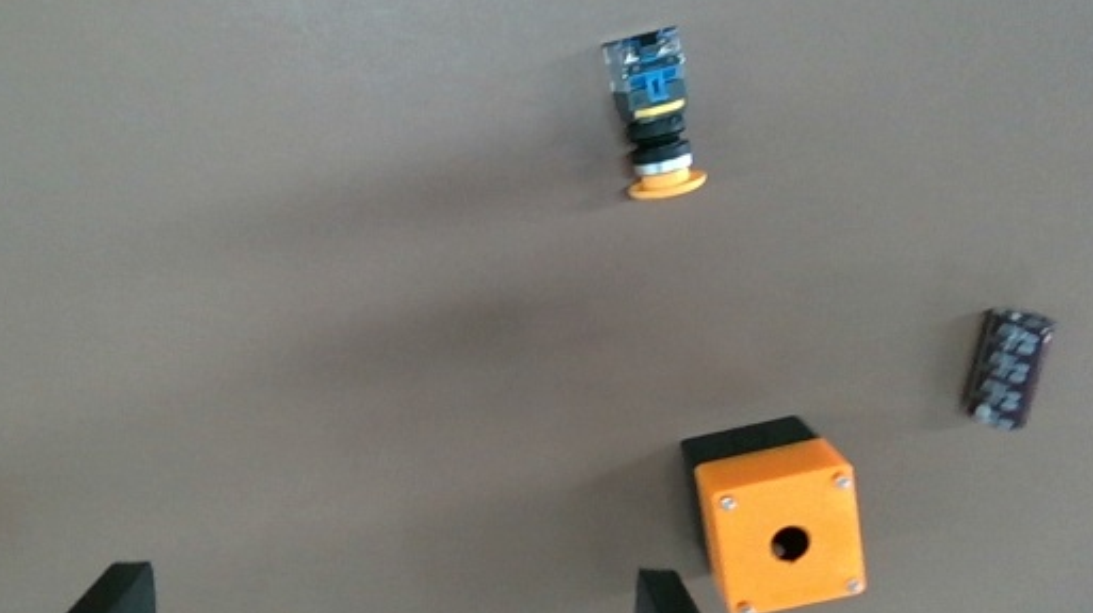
**Question:** For a 19 cm opening, is the box at (778, 524) narrow enough? Return a boolean.
**Answer:** True

**Question:** What is the distance between the camera and the box at (778, 524)? Answer in a sentence.
**Answer:** That's 42 cm.

